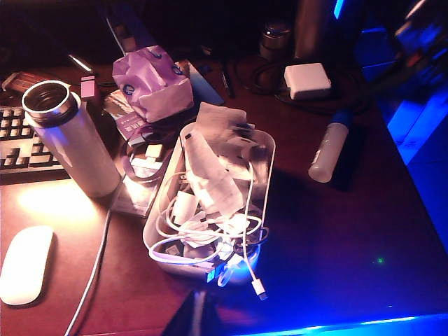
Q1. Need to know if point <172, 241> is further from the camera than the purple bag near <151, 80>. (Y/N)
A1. N

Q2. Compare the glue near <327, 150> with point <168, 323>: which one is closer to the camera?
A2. Point <168, 323>

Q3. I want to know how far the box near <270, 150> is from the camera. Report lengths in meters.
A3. 0.488 meters

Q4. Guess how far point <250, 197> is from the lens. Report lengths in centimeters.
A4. 46.0 centimeters

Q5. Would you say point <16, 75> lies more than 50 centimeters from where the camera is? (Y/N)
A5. Y

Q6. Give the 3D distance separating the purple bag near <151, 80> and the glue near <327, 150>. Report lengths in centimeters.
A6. 32.7 centimeters

